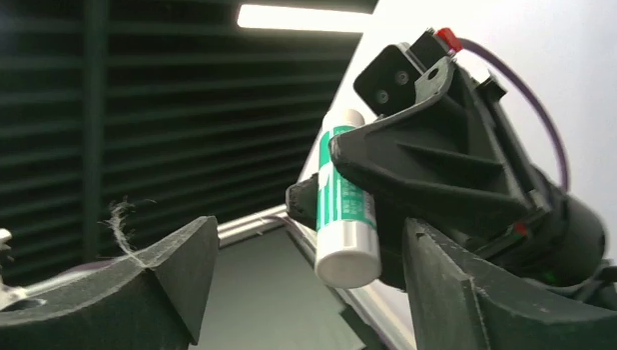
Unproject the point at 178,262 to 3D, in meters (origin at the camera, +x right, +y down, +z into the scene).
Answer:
(-0.033, 0.022, 0.111)

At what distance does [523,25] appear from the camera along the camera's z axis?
0.575m

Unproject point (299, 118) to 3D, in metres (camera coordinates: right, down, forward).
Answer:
(-0.071, -0.457, 3.525)

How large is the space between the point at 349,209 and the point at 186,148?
125.05 inches

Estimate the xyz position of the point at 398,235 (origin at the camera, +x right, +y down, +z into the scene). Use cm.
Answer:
(3.5, 2.4, 16.7)

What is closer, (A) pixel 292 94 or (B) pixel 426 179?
(B) pixel 426 179

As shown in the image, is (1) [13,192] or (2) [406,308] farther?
(1) [13,192]

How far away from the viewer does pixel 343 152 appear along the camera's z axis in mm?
140

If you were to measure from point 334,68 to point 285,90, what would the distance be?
425mm

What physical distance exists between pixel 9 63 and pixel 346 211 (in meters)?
2.556

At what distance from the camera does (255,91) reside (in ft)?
10.454

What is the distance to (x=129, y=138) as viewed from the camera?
2.873 metres

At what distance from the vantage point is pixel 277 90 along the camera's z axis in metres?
3.275

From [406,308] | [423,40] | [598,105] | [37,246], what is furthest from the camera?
[37,246]

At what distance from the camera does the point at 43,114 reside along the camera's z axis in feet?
8.229

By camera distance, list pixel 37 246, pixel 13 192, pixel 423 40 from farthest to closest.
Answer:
pixel 37 246
pixel 13 192
pixel 423 40

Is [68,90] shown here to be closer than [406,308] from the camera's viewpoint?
No

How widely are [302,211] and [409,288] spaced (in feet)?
0.152

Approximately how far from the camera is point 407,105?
0.908ft

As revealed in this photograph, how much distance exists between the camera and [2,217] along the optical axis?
282.5cm

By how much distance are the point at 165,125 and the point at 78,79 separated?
0.654 m

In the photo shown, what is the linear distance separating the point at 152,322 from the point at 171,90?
2.861 meters

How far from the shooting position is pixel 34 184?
107.92 inches
